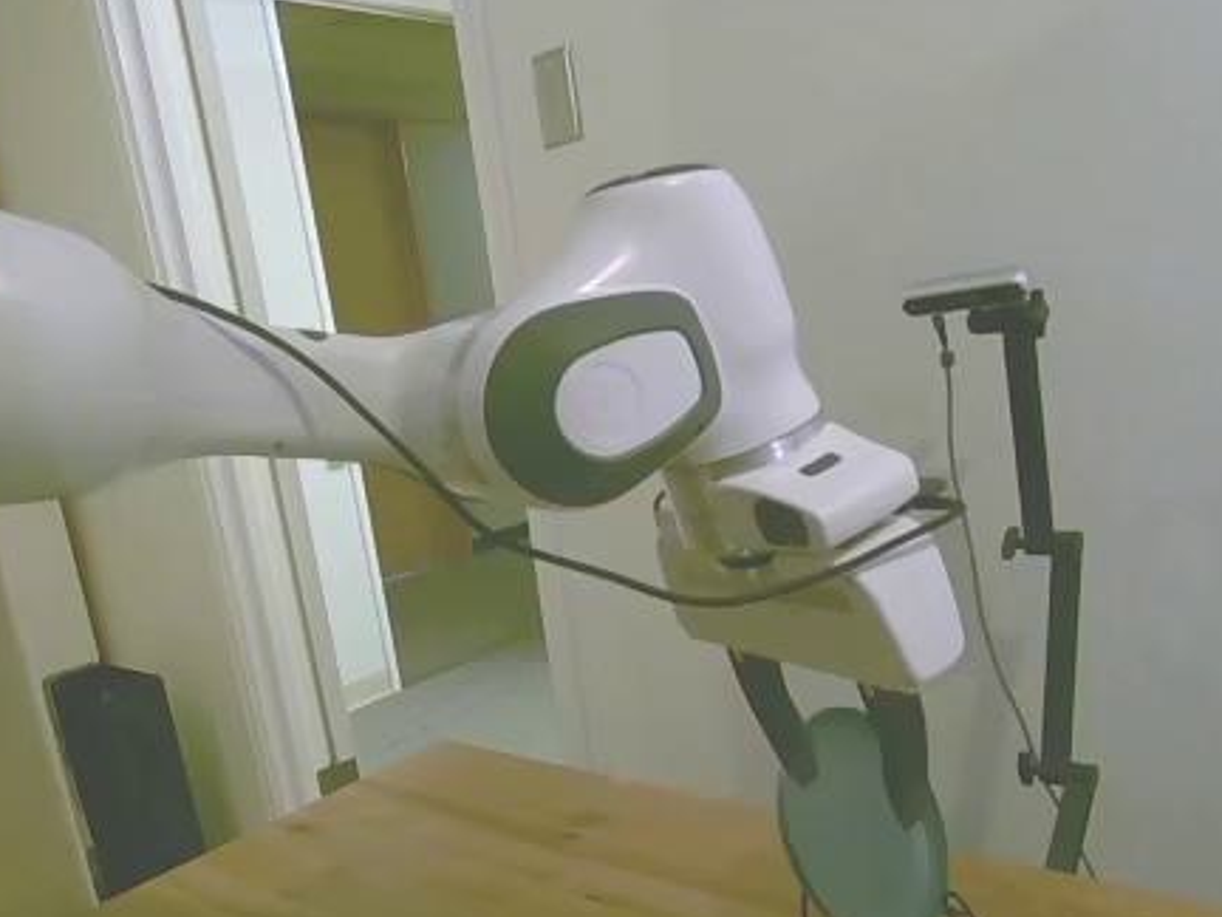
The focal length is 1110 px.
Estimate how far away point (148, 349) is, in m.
0.415
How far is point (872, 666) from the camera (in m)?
0.529
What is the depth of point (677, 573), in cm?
64.5
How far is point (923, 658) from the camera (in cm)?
50.2
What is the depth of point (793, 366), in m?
0.526
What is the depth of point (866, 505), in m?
0.491
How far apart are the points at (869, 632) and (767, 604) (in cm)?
7.4
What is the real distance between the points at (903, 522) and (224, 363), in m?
0.315
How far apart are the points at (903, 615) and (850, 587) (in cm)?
3.0
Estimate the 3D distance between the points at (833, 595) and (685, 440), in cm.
10.8
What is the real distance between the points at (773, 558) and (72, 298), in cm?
32.6
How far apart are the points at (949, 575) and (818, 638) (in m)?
0.076
